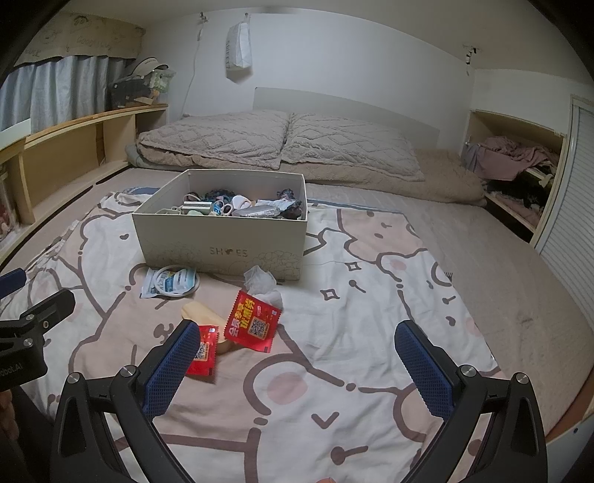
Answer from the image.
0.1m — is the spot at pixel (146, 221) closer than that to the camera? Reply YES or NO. NO
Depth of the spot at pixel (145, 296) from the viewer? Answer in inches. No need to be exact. 12in, roughly.
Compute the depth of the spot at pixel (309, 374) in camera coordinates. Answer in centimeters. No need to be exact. 25cm, roughly.
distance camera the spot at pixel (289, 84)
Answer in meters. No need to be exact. It's 1.01m away.
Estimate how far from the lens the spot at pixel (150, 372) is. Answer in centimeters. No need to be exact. The camera is 6cm from the spot at pixel (150, 372).
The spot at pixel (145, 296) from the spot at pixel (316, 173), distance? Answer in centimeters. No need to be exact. ~80cm
